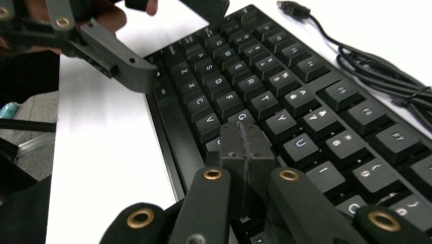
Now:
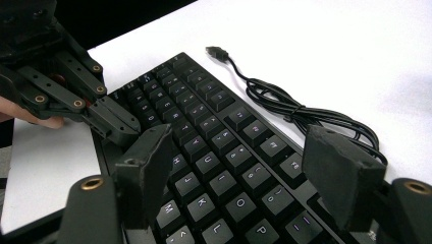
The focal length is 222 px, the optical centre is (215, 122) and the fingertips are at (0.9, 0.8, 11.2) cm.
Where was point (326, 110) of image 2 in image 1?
out of view
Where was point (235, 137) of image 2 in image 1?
[336, 119]
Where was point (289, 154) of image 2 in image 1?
[419, 153]
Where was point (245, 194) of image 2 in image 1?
[358, 196]
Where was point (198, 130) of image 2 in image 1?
[282, 103]
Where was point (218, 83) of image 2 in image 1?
[304, 46]
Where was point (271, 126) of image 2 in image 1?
[390, 110]
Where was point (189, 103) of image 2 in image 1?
[267, 67]
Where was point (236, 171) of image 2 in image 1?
[343, 164]
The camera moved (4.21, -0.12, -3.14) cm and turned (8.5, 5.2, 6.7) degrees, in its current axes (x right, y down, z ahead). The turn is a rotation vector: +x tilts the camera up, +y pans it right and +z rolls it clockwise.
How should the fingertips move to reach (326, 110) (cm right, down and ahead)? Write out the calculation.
Same point in image 1: out of view, so can't triangulate
Depth ≈ 16.6 cm
Right of the camera = (x − centre x) × depth / focal length = (326 − 215) × 16.6 / 222 = 8.3 cm
Down from the camera = (y − centre y) × depth / focal length = (110 − 122) × 16.6 / 222 = -0.9 cm
From the fingertips = (right, down, depth) − fingertips = (8.3, -0.9, 16.6) − (0.9, 0.8, 11.2) = (7.4, -1.7, 5.4) cm
Between the fingers? no
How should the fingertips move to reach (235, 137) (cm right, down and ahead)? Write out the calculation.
Same point in image 1: (336, 119)
Lens distortion: small
Without the rotation = (336, 119) rotated by (-8.5, -5.2, -6.7) degrees = (312, 139)
Parallax in x = 312 − 235 = 77 px
Pixels from centre = 312 − 215 = 97 px
Depth = (focal length × move right − pixels from centre × move ahead) / parallax = (222 × 4.21 − 97 × (-3.14)) / 77 = (934.62 − (-304.58)) / 77 = 1239.2 / 77 = 16.1 cm
Right of the camera = (x − centre x) × depth / focal length = (235 − 215) × 16.1 / 222 = 1.5 cm
Down from the camera = (y − centre y) × depth / focal length = (137 − 122) × 16.1 / 222 = 1.1 cm
From the fingertips = (right, down, depth) − fingertips = (1.5, 1.1, 16.1) − (0.9, 0.8, 11.2) = (0.6, 0.3, 4.9) cm
Between the fingers? no
